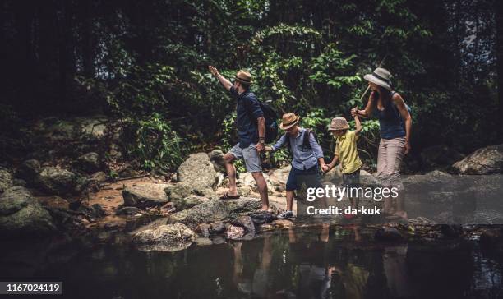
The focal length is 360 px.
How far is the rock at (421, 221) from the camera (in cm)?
487.9
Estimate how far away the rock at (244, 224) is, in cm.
501.6
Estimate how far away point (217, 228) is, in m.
4.980
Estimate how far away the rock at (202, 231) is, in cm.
505.9
